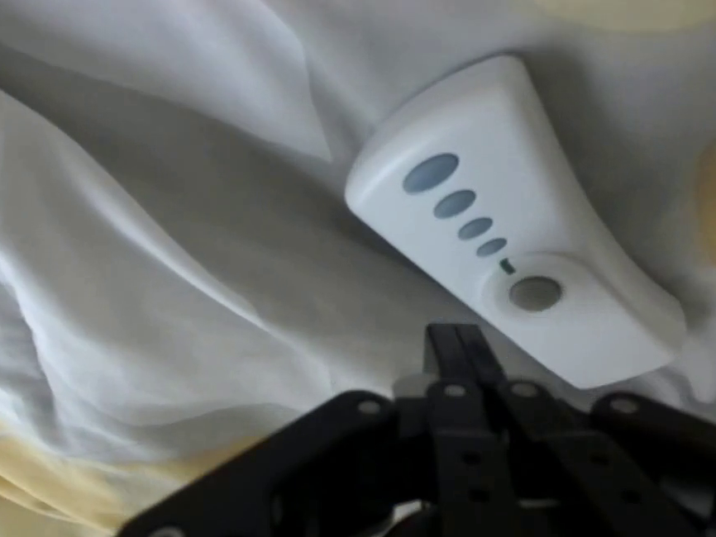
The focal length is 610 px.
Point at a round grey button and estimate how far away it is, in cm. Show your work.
Location: (537, 292)
Opposite edges: (509, 298), (561, 290)
Size in the image = √((561 − 509)² + (298 − 290)²) = 53 px
Physical size ≈ 1.6 cm
Depth = focal length × physical size / size in the image = 610 × 1.6 / 53 = 18.4 cm
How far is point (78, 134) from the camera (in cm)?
18.6
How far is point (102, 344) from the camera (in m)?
0.18
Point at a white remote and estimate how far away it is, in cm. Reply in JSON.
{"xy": [555, 218], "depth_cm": 17.1}
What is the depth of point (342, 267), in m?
0.20
